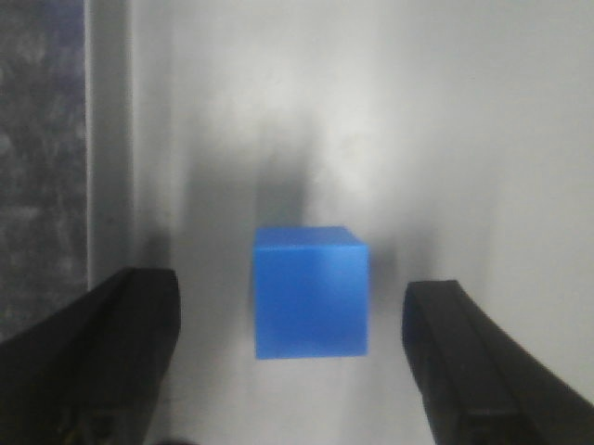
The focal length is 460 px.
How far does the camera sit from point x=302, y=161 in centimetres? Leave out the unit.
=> 16.8
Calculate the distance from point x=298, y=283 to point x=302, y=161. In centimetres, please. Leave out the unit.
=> 5.0
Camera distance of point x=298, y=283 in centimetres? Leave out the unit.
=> 13.6
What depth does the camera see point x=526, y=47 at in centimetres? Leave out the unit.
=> 16.8
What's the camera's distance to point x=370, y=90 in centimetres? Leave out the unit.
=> 16.7
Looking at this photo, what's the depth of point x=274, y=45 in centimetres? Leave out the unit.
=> 16.3
